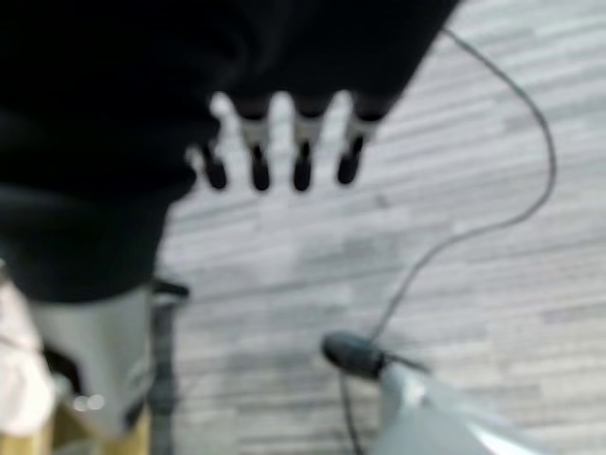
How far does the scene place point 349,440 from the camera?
544 mm

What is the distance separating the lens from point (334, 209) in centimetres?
66.5

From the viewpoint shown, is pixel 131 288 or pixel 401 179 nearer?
pixel 131 288

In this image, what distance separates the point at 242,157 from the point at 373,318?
507 mm

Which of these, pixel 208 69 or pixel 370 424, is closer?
pixel 208 69

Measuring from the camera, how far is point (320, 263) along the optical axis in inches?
25.23

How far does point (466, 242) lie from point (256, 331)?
17.98 inches

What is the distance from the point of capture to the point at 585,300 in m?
0.499

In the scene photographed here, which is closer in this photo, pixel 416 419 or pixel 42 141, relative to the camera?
pixel 42 141

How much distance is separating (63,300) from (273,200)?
2.057ft

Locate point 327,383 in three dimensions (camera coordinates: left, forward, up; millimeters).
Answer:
(-74, 576, -272)

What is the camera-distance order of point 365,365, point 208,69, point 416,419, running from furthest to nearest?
1. point 365,365
2. point 416,419
3. point 208,69

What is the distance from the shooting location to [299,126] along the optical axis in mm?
138

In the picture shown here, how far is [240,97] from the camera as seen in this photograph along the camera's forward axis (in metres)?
0.112

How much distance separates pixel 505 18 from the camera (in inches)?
26.90

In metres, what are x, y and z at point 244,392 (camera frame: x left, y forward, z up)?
(0.090, 0.612, -0.308)

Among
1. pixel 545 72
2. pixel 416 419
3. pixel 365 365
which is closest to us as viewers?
pixel 416 419

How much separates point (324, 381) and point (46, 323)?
0.548 metres

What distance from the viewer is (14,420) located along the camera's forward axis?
330mm

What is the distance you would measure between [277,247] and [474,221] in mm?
400

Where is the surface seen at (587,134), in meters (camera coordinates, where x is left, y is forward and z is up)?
(-0.573, 0.565, 0.207)

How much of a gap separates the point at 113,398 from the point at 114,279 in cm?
10.0

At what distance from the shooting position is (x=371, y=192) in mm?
651
